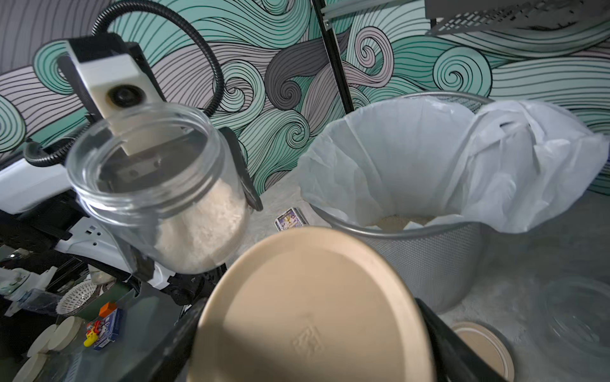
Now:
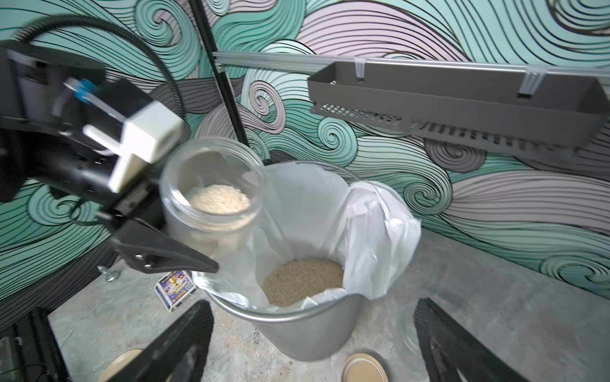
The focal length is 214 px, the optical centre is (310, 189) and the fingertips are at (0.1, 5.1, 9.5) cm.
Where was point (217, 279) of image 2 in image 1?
[320, 199]
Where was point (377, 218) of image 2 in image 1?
[520, 143]
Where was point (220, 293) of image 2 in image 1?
[323, 208]
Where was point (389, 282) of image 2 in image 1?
[536, 217]
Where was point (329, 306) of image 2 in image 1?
[439, 230]
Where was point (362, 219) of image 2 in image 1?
[495, 149]
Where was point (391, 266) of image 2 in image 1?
[540, 200]
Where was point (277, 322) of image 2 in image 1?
[375, 236]
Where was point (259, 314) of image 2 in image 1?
[357, 228]
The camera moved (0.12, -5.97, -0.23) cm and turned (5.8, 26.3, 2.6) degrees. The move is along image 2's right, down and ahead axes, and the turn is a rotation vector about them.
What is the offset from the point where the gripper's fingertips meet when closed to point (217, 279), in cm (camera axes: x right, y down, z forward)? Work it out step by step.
Match in image 1: (320, 199)
Lens distortion: small, but non-square pixels can throw off triangulation
Depth ≈ 26.3 cm
Right of the camera ≈ -11.4 cm
Down from the camera ≈ 10.4 cm
From the fingertips = (right, down, depth) - fingertips = (-11.4, 10.4, 26.3) - (0.1, 5.1, 9.5) = (-11.5, 5.3, 16.8) cm
Between the fingers? no
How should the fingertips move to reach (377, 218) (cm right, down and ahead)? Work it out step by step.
Match in image 1: (520, 143)
Lens distortion: small, but non-square pixels can throw off triangulation
Depth ≈ 28.5 cm
Right of the camera ≈ 8.9 cm
Down from the camera ≈ 3.6 cm
From the fingertips = (right, down, depth) - fingertips = (8.9, 3.6, 28.5) - (0.1, 5.1, 9.5) = (8.8, -1.5, 19.0) cm
Between the fingers? no
